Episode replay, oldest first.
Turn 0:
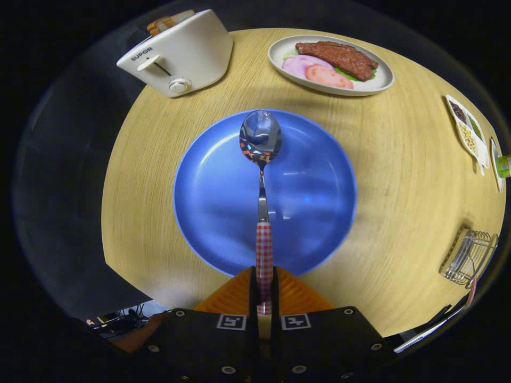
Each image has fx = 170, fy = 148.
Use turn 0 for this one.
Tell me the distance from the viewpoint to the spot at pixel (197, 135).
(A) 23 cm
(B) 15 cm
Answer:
(A) 23 cm
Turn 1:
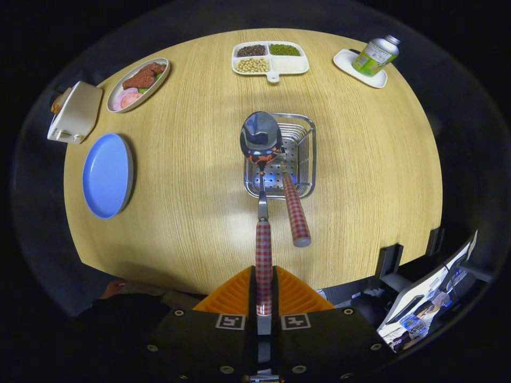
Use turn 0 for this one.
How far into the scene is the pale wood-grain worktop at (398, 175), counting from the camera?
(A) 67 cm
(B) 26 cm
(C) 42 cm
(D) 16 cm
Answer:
(D) 16 cm
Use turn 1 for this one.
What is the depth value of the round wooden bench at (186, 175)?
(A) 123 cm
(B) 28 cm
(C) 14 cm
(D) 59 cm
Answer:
(B) 28 cm
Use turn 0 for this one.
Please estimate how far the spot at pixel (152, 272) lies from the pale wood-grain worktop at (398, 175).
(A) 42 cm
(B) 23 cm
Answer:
(A) 42 cm
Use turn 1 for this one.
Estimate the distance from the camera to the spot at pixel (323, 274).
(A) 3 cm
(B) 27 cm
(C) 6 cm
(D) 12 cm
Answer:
(B) 27 cm
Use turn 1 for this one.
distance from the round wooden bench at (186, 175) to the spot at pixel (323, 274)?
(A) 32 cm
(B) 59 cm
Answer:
(A) 32 cm
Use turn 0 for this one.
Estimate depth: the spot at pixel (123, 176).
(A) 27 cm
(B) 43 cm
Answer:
(A) 27 cm
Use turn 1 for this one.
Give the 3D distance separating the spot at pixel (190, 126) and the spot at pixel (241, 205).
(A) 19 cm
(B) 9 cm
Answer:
(A) 19 cm
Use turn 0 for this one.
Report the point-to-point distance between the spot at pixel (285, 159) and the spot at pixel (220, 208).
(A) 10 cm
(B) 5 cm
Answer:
(A) 10 cm
